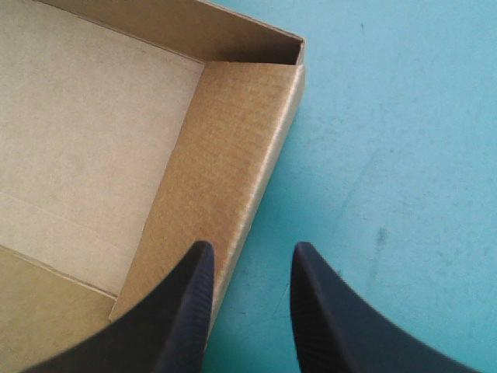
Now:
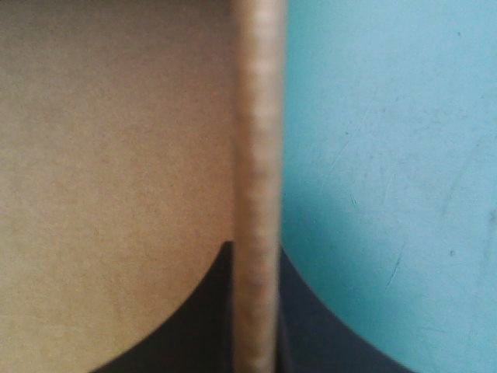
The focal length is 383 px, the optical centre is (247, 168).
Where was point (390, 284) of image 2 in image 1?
[280, 306]
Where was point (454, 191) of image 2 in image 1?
[346, 209]
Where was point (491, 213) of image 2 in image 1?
[380, 232]
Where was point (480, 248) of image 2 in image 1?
[367, 267]
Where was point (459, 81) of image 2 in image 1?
[357, 85]
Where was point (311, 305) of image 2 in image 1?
on the gripper
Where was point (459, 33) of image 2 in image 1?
[361, 24]
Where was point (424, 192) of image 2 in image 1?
[316, 210]
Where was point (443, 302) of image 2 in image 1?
hidden
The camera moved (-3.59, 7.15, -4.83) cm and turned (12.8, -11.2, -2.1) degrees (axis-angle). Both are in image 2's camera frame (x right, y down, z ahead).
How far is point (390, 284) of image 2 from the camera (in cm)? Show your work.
Same point in image 1: (280, 306)
Lens distortion: small
With the camera's turn undone = (280, 306) rotated by (-12.8, 11.2, 2.1) degrees = (359, 424)
Disparity in y = 424 - 284 = 140 px
Pixels from centre = 424 - 168 = 256 px
Depth = (focal length × move down - pixels from centre × move ahead) / disparity = (383 × 7.15 - 256 × (-4.83)) / 140 = (2738.45 - (-1236.48)) / 140 = 3974.93 / 140 = 28.4 cm
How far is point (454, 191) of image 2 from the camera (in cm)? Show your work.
Same point in image 1: (346, 209)
Lens distortion: small
With the camera's turn undone = (346, 209) rotated by (-12.8, 11.2, 2.1) degrees = (436, 312)
Disparity in y = 312 - 191 = 121 px
Pixels from centre = 312 - 168 = 144 px
Depth = (focal length × move down - pixels from centre × move ahead) / disparity = (383 × 7.15 - 144 × (-4.83)) / 121 = (2738.45 - (-695.52)) / 121 = 3433.97 / 121 = 28.4 cm
